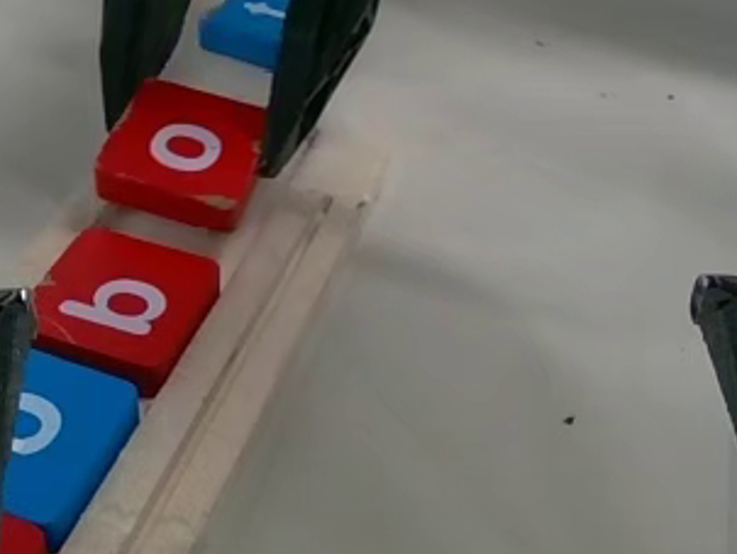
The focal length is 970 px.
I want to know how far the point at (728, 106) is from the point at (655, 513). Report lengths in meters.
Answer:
0.149 m
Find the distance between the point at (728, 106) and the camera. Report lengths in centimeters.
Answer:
27.7 cm
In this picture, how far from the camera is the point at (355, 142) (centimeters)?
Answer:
23.9 cm
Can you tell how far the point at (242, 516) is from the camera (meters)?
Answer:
0.158 m
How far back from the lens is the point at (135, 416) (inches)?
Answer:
6.3 in
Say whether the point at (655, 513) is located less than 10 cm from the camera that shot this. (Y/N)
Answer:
N
